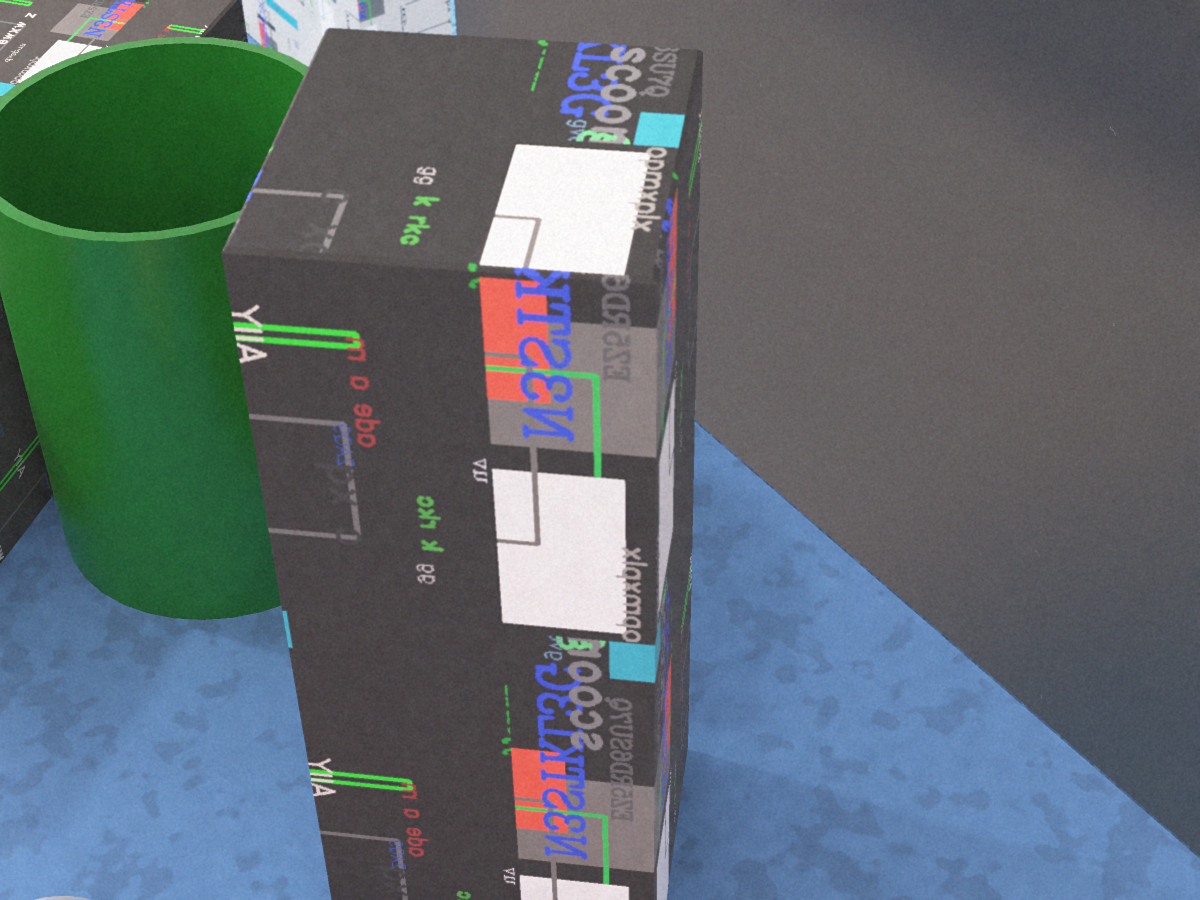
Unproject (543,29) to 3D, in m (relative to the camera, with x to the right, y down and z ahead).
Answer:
(-0.021, -0.157, 0.764)

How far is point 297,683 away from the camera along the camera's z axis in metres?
0.373

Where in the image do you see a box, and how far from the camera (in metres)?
(481, 453), 0.329 metres

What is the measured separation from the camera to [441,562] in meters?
0.347

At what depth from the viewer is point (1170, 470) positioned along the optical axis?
0.571 meters

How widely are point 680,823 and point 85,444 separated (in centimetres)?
16.2

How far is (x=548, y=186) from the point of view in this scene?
319mm

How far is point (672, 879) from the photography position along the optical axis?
44.5 centimetres

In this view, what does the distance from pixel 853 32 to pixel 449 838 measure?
31.0 centimetres

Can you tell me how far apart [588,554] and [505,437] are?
2.8 centimetres

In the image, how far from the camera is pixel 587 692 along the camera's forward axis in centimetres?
36.4

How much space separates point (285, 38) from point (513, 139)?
6.554 feet

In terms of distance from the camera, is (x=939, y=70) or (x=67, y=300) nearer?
(x=67, y=300)

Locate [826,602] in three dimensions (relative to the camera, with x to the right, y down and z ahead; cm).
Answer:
(5.6, 3.8, 50.7)

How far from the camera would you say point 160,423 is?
0.462 meters

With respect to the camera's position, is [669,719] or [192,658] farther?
[192,658]

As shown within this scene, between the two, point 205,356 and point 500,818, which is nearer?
point 500,818

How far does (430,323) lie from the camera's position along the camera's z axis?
12.30 inches
